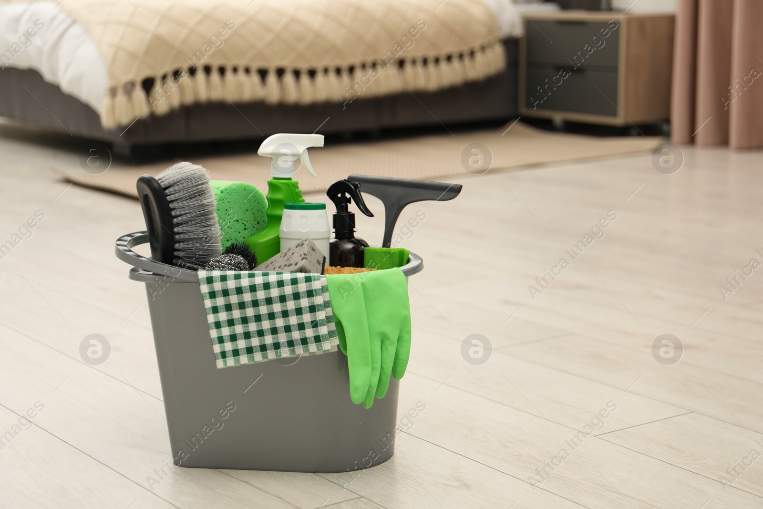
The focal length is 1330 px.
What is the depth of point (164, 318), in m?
1.590
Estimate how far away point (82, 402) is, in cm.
185.7
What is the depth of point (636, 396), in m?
1.884
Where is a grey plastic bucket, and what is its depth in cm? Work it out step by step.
Location: (253, 394)
Edges: (116, 252), (375, 465)
Size in the image = √((375 − 116)² + (465 − 252)²) = 335 px
Real size ≈ 40.7 cm
Distance from the camera = focal length × real size ÷ size in the image = 1330 × 40.7 ÷ 335 = 161.6 cm
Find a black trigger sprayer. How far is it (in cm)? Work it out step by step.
Location: (345, 225)
Edges: (345, 180), (346, 266)
Size in the image = √((346 − 345)² + (266 − 180)²) = 86 px
Real size ≈ 11.0 cm
Distance from the camera = focal length × real size ÷ size in the image = 1330 × 11.0 ÷ 86 = 170.1 cm
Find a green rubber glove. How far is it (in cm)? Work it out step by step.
Location: (372, 328)
Edges: (368, 272), (370, 406)
Size in the image = √((370 − 368)² + (406 − 272)²) = 134 px
Real size ≈ 15.8 cm
Distance from the camera = focal length × real size ÷ size in the image = 1330 × 15.8 ÷ 134 = 156.8 cm
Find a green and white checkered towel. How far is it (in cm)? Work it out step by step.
Location: (267, 314)
Edges: (204, 306), (333, 322)
Size in the image = √((333 − 204)² + (322 − 306)²) = 130 px
Real size ≈ 15.0 cm
Distance from the camera = focal length × real size ÷ size in the image = 1330 × 15.0 ÷ 130 = 153.5 cm
